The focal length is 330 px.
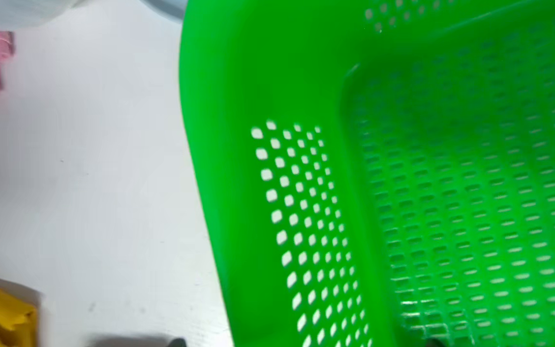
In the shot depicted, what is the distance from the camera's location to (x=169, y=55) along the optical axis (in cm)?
22.0

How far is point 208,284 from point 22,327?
0.491 feet

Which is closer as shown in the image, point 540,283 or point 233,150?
point 233,150

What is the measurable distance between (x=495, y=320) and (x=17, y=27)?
311 millimetres

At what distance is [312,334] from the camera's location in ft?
0.414

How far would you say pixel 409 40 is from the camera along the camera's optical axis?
0.162 meters

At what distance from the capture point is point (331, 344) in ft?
0.442

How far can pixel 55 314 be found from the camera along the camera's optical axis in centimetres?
25.8

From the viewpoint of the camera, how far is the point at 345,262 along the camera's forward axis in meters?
0.157

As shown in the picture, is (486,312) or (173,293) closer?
(486,312)

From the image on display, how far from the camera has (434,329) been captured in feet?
0.548

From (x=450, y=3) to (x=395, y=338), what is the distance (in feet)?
0.527

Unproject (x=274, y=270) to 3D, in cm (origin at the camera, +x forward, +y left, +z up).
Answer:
(11.7, 0.0, -3.2)

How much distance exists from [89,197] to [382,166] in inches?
8.04

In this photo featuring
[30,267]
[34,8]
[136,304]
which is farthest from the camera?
[30,267]

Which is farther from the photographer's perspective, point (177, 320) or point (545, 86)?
point (177, 320)

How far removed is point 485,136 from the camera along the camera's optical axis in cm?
15.6

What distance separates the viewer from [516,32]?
0.150m

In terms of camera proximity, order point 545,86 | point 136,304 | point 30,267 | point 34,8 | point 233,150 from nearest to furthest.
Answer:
point 233,150 → point 545,86 → point 34,8 → point 136,304 → point 30,267

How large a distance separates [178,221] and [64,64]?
13.7 centimetres

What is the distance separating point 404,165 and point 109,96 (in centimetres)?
20.1

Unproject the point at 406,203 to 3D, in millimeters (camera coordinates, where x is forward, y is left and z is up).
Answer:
(170, -70, -15)

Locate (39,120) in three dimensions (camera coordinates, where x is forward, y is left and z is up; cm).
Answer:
(25.6, 17.5, 3.6)
